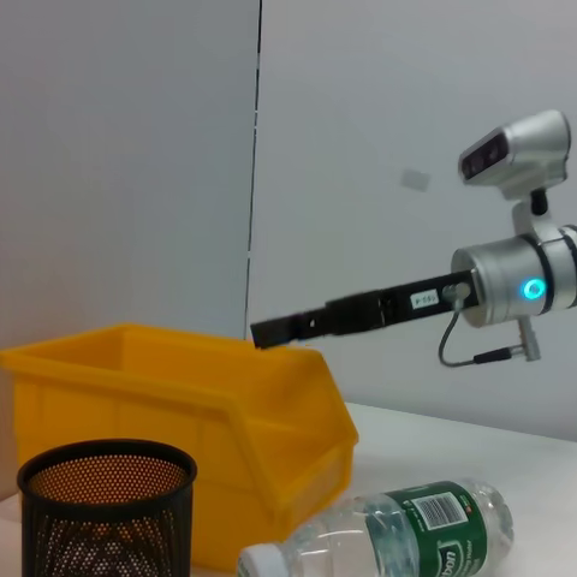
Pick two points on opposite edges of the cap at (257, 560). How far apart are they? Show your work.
Actual span ≈ 2.5 cm
Opposite edges: (239, 560), (285, 560)
Span in the image = 285 − 239 = 46 px
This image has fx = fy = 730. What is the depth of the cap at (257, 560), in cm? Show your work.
Depth = focal length × actual span / span in the image = 730 × 2.5 / 46 = 39.7 cm
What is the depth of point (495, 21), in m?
0.76
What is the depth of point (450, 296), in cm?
50.7
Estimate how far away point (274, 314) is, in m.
0.88
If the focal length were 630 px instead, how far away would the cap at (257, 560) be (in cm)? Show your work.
Depth = focal length × actual span / span in the image = 630 × 2.5 / 46 = 34.2 cm
